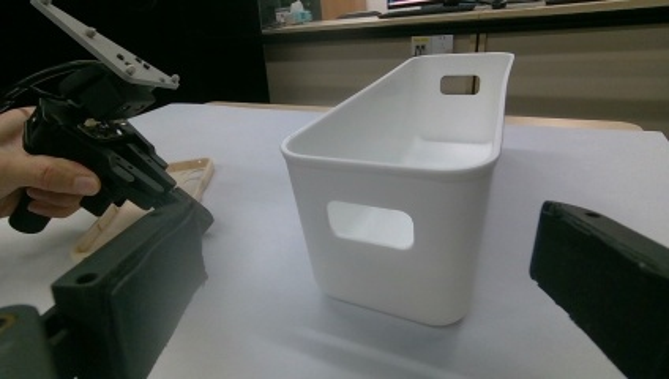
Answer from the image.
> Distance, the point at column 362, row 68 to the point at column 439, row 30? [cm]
My estimate is 56.7 cm.
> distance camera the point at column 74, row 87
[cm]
22.9 cm from the camera.
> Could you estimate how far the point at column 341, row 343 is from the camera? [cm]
It's 17.8 cm away.
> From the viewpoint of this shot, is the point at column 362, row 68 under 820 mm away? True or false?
False
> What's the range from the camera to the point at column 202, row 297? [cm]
Looks like 21.8 cm.
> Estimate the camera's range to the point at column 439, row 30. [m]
About 1.087 m from the camera.
